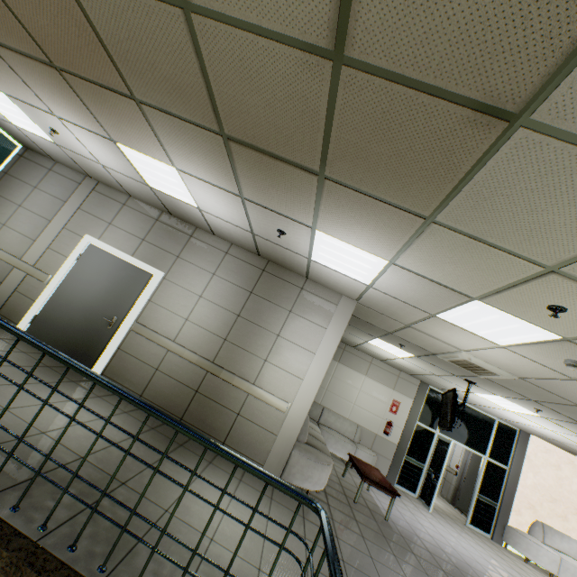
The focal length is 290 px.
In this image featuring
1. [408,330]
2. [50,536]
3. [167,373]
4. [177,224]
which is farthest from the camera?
[177,224]

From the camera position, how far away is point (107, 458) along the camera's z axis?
3066 millimetres

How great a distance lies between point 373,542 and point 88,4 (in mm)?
6813

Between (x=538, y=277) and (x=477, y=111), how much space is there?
167 centimetres

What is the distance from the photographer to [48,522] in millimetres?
2023

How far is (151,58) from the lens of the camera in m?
2.24

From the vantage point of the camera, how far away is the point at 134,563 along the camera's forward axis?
6.72 feet

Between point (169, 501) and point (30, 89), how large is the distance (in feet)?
17.1

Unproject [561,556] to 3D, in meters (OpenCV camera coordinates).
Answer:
(7.16, 7.05, 7.58)

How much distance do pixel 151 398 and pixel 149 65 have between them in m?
4.65

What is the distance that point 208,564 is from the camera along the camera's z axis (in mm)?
2369

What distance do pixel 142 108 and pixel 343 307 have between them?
4031 millimetres

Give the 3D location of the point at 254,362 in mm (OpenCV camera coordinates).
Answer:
(-591, 1301, 5047)

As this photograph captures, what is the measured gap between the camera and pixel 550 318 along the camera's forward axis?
2.91 m

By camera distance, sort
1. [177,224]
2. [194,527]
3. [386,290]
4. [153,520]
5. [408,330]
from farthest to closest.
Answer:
[177,224], [408,330], [386,290], [194,527], [153,520]

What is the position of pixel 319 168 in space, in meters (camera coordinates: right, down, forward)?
(0.27, -1.04, 2.50)

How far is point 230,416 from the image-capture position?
4.81 m

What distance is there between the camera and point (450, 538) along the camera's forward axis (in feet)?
21.2

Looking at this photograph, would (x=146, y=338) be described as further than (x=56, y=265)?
No

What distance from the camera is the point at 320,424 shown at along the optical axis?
29.5 feet

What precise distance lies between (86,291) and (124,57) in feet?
14.4

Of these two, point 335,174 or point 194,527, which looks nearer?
point 335,174

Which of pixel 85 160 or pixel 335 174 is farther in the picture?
pixel 85 160
